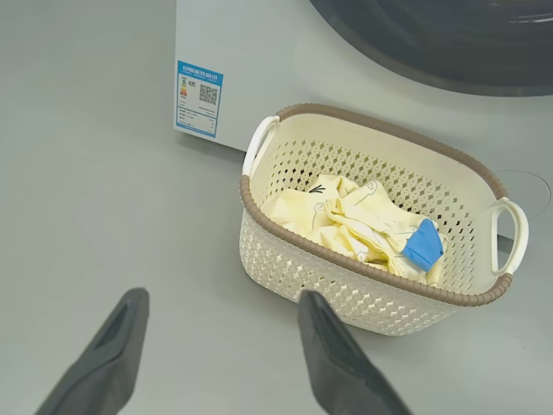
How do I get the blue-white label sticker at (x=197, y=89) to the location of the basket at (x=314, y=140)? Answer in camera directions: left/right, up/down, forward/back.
Right 15.7 cm, down 7.7 cm, back 1.9 cm
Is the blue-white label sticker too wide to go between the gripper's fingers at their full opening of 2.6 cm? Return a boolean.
True
